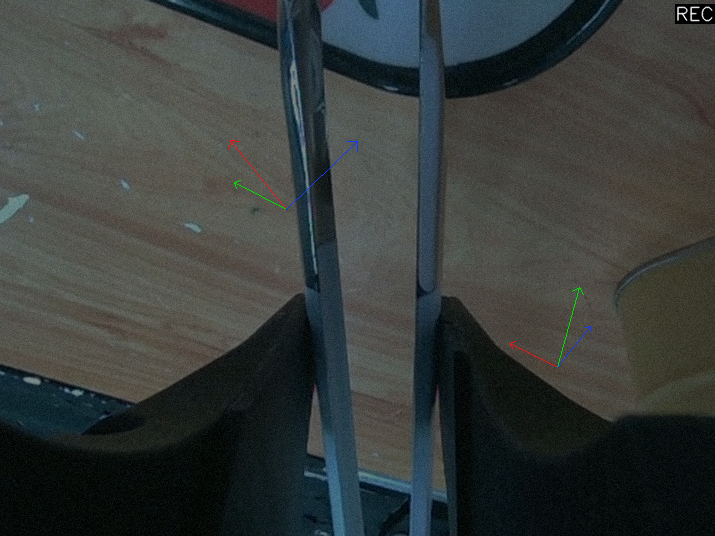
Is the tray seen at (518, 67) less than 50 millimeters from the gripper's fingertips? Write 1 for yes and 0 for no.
0

